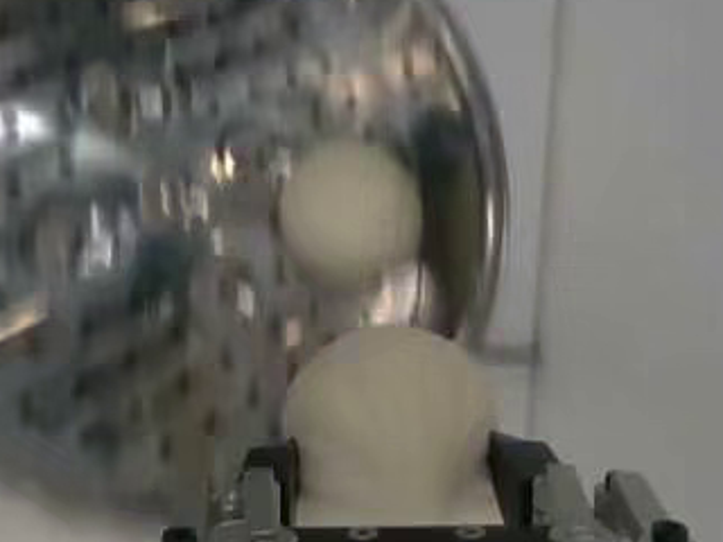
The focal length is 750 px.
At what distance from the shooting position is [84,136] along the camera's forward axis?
1.168ft

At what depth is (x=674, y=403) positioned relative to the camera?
518mm

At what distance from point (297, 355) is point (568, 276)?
0.338 m

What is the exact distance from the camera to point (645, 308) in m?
0.561

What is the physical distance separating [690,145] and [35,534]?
0.506 m

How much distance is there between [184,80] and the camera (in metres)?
0.381

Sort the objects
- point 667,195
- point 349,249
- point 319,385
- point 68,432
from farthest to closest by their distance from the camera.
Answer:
1. point 667,195
2. point 349,249
3. point 68,432
4. point 319,385

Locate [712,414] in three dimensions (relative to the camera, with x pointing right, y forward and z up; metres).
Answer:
(0.234, 0.490, -0.095)

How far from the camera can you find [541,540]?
6.29 inches

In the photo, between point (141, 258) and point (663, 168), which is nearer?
point (141, 258)

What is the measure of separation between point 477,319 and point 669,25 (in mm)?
389

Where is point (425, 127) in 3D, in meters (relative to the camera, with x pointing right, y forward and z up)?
(0.034, 0.395, 0.075)

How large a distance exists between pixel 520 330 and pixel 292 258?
297mm

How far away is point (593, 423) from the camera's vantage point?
0.579 metres

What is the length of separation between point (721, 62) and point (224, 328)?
0.423 meters

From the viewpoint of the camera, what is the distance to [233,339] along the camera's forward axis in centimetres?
36.9

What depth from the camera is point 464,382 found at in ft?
0.771

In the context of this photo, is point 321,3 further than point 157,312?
Yes

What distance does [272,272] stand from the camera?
0.383 metres

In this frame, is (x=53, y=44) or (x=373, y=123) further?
(x=373, y=123)

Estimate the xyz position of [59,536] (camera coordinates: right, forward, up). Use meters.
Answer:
(-0.111, 0.270, -0.097)

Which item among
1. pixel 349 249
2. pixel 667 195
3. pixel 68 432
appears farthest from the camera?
pixel 667 195
